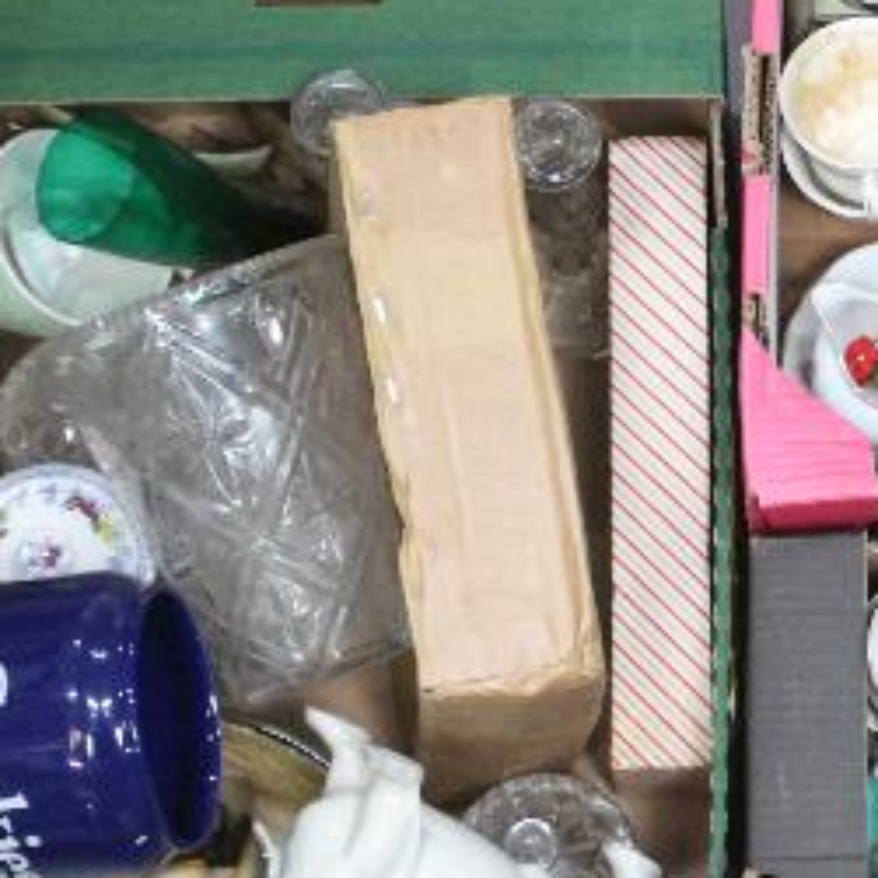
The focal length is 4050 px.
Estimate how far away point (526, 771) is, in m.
1.99
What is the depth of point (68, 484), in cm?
197.4
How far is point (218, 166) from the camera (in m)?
2.05
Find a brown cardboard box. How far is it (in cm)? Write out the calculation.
Pixel: (470, 445)
Endpoints: (421, 110), (526, 767)
Apparent size = sqrt((526 - 421)^2 + (767 - 110)^2) = 665 px
Real size: about 31.5 cm
Depth = focal length * real size / apparent size = 4050 * 31.5 / 665 = 191.8 cm
